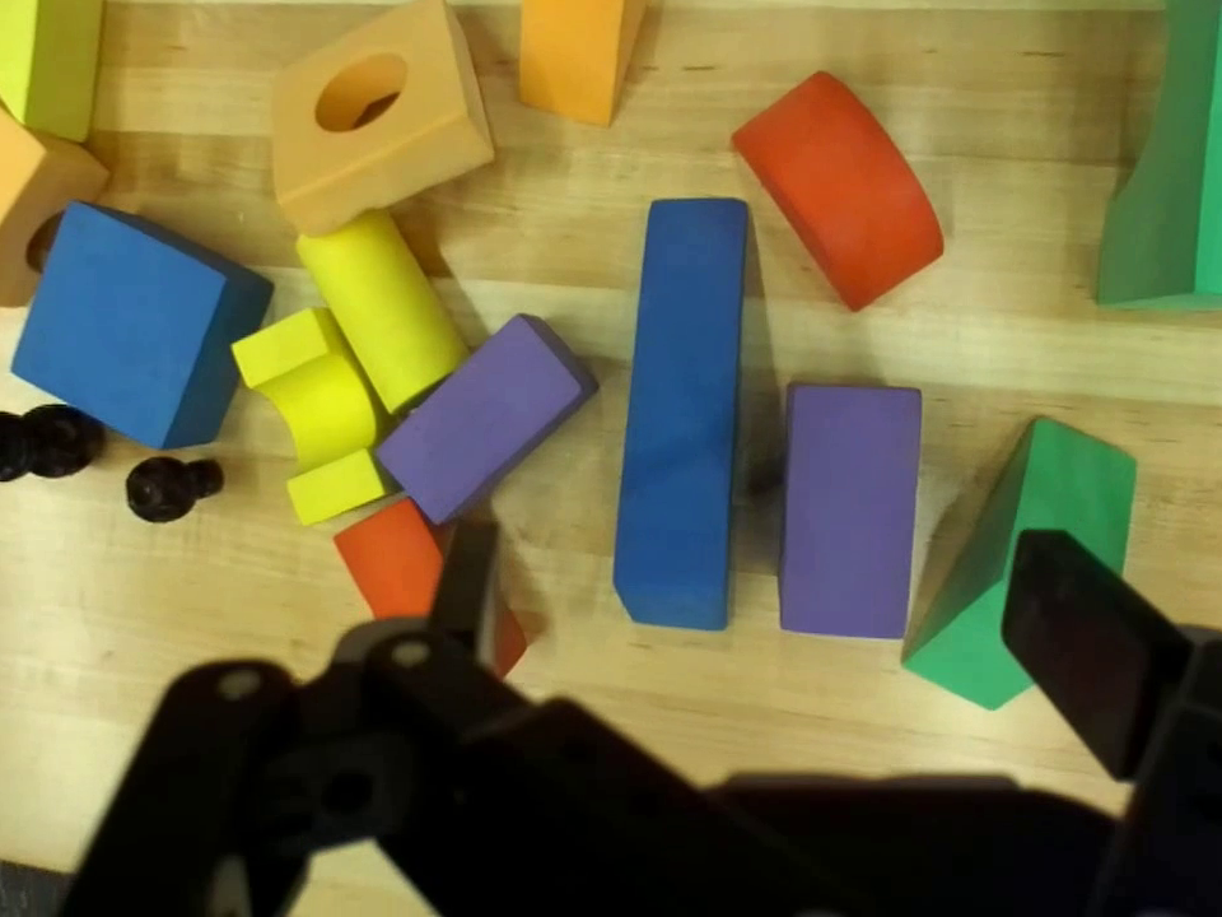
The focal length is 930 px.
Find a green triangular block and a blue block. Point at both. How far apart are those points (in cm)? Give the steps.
Green triangular block: pixel (28, 36), depth ≈ 35.8 cm
Blue block: pixel (147, 303), depth ≈ 36.2 cm
Offset in the image plane ≈ 11.1 cm
Depth offset = 36.2 - 35.8 = 0.4 cm
Total distance = √(offset in the image plane² + depth offset²) = √(11.1² + 0.4²) = 11.1 cm
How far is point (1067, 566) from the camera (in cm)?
14.3
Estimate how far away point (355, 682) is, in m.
0.11
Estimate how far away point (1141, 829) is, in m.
0.08
